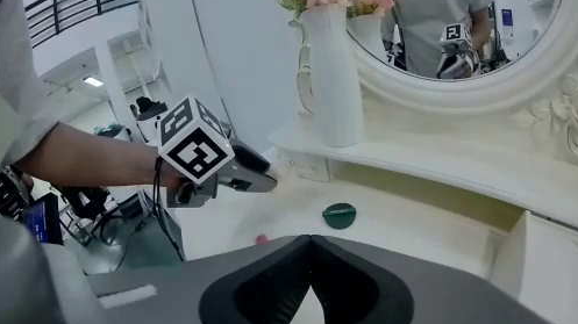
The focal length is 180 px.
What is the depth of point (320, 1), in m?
0.23
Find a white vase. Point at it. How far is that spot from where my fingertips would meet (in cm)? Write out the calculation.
Where the fingertips would meet: at (301, 228), depth ≈ 10.7 cm
White vase: at (339, 108), depth ≈ 30.8 cm
Forward = object depth - fingertip depth = 30.8 - 10.7 = 20.1 cm
Right of the fingertips ≈ 5.5 cm
Down from the fingertips ≈ -11.9 cm
Total distance = √(forward² + right² + down²) = √(20.1² + 5.5² + (-11.9)²) = 24.0 cm
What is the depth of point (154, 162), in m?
0.18
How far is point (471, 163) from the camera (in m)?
0.21
